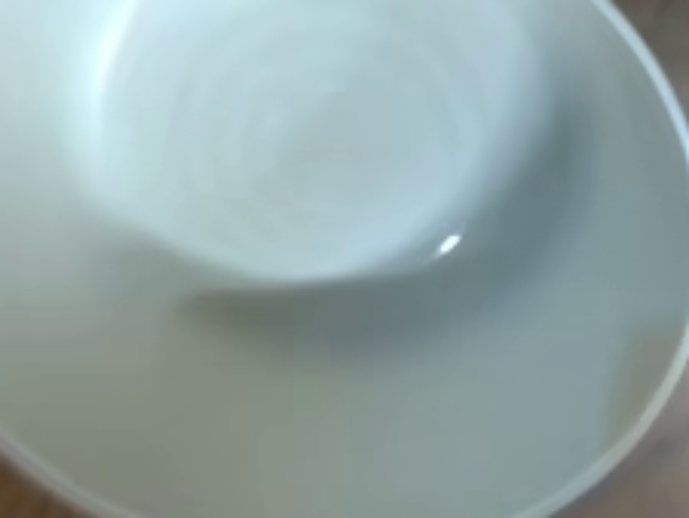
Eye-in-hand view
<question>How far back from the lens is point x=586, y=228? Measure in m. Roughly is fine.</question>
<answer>0.17</answer>
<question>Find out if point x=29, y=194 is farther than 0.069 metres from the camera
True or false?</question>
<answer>True</answer>
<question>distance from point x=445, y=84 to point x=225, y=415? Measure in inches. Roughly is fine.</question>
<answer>3</answer>
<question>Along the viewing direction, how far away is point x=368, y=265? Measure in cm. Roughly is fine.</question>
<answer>20</answer>
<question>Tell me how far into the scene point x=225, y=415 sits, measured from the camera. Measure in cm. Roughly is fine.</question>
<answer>19</answer>
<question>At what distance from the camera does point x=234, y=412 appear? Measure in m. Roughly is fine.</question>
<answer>0.19</answer>
